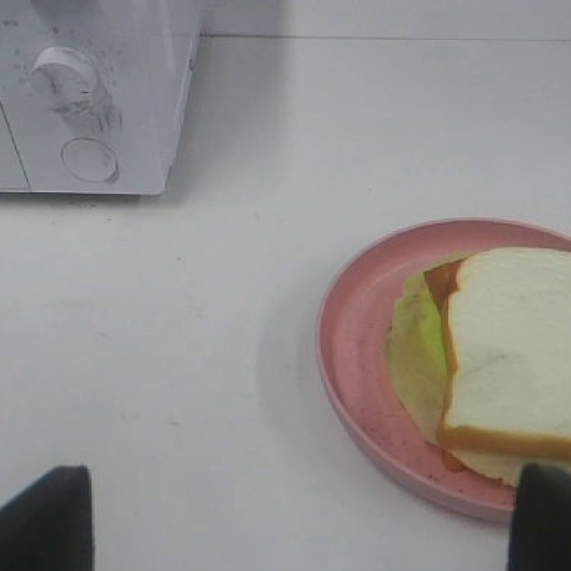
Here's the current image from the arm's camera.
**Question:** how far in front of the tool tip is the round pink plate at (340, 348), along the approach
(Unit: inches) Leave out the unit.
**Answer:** 12.1

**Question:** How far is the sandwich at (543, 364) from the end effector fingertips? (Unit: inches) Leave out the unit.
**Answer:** 11.5

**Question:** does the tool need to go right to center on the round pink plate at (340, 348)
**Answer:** Yes

